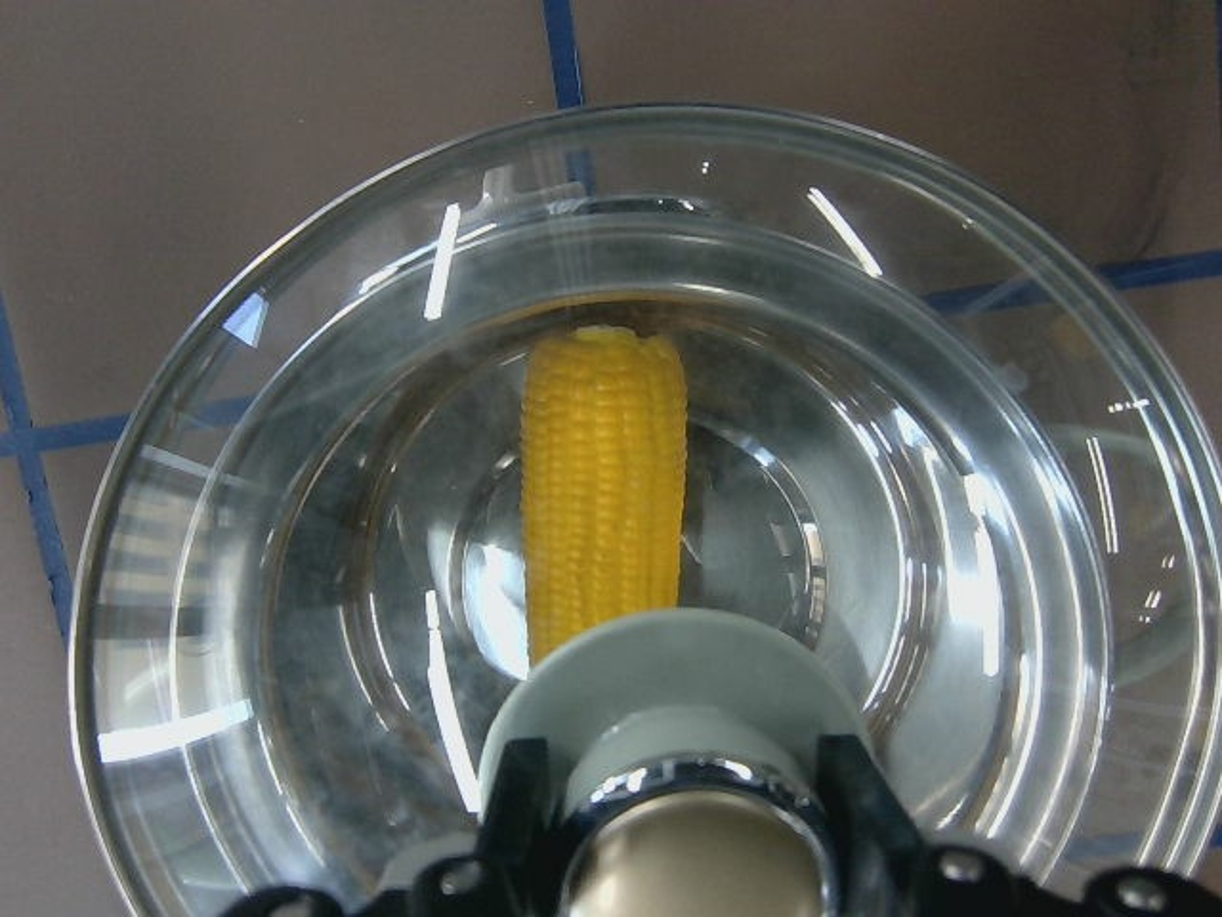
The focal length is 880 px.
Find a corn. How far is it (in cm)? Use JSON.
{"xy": [604, 405], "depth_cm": 25.5}
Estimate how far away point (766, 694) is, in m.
0.150
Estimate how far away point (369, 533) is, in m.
0.271
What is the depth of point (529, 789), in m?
0.136
